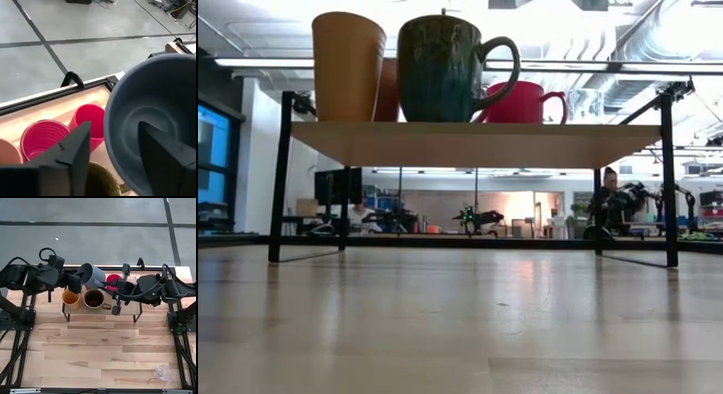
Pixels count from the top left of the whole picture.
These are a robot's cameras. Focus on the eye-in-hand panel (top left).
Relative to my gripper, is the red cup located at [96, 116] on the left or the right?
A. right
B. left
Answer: B. left
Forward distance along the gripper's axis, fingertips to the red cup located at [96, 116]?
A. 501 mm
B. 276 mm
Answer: B. 276 mm
